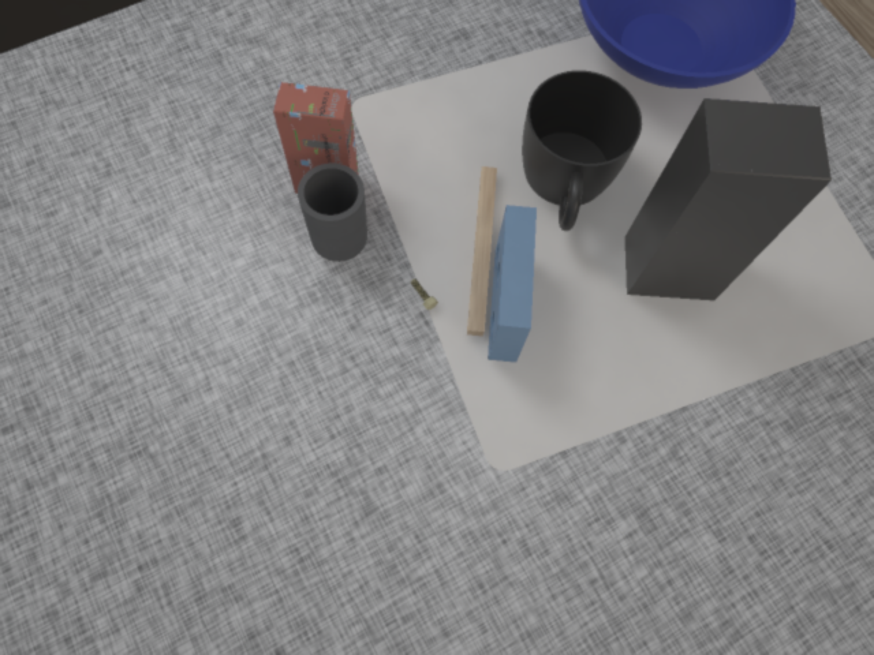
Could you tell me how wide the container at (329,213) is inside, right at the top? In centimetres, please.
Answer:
3.8 centimetres
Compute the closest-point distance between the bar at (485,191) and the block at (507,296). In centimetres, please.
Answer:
0.4 centimetres
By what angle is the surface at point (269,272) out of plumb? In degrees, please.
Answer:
90 degrees
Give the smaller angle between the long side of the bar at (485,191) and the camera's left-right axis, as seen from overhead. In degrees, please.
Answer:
85 degrees
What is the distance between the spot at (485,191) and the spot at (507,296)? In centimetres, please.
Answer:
13.2 centimetres
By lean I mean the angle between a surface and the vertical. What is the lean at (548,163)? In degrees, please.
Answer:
1 degree
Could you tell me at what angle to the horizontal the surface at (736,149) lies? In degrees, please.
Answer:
0 degrees
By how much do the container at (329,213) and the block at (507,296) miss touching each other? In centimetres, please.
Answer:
9.9 centimetres
